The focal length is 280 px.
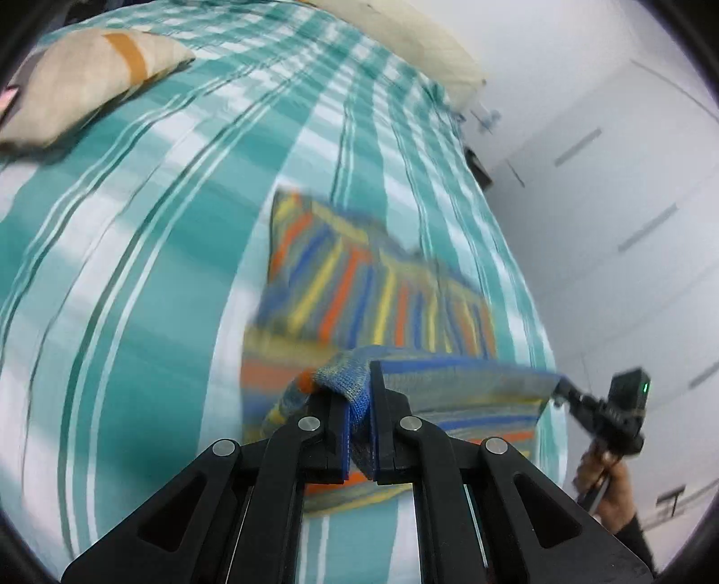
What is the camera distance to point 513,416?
28.2cm

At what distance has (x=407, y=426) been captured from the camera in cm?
7.5

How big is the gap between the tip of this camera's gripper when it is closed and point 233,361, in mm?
112

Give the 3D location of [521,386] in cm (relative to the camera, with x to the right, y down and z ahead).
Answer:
(21.1, 11.3, 29.7)

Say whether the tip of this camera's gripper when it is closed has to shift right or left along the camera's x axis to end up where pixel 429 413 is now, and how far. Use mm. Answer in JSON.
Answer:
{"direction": "right", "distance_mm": 58}

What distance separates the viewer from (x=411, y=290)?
366 millimetres

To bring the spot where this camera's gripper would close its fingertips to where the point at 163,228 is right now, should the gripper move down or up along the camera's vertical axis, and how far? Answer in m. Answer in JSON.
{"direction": "up", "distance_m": 0.095}

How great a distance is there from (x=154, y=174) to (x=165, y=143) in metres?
0.054

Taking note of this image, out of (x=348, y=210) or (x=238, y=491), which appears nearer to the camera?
(x=238, y=491)

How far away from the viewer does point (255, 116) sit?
0.343 m

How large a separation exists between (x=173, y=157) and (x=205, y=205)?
8.1 centimetres

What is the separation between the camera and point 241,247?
239 mm

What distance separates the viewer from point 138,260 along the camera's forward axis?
0.168 meters

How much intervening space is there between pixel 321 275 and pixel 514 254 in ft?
5.240

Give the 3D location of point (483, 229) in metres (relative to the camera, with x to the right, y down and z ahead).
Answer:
(0.373, -0.201, 0.735)

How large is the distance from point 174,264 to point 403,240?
12.64 inches

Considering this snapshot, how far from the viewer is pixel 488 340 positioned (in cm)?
43.8

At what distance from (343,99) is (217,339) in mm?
748

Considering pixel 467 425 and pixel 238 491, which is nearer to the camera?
pixel 238 491

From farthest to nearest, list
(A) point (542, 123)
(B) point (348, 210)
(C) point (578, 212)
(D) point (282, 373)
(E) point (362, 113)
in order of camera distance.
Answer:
(A) point (542, 123) > (C) point (578, 212) > (E) point (362, 113) > (B) point (348, 210) > (D) point (282, 373)

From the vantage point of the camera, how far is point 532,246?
4.579 ft

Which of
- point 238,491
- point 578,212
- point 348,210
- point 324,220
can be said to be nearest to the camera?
point 238,491

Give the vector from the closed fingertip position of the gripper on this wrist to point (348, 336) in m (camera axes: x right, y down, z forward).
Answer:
(-0.008, 0.002, 0.137)

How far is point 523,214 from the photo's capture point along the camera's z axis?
1.499 meters

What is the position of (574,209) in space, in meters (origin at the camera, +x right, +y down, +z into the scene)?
(1.276, -0.518, 1.186)

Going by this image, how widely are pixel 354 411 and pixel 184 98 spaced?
443 mm
